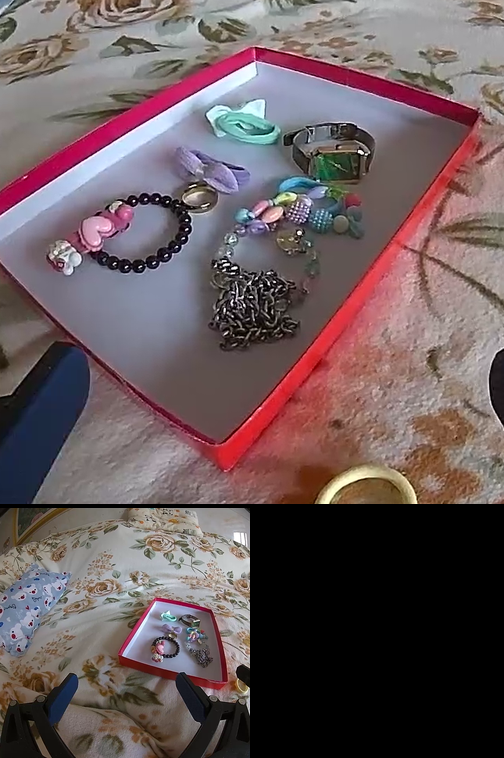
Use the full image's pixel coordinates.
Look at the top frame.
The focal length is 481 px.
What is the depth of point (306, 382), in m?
0.197
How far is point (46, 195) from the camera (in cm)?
30.9
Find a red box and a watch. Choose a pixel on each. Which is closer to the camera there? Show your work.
Red box: pixel (266, 245), depth ≈ 26.6 cm
Watch: pixel (334, 152), depth ≈ 29.7 cm
Depths: 26.6 < 29.7
Closer to the camera: red box
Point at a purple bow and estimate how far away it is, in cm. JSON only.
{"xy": [210, 167], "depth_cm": 30.2}
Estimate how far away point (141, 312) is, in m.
0.240
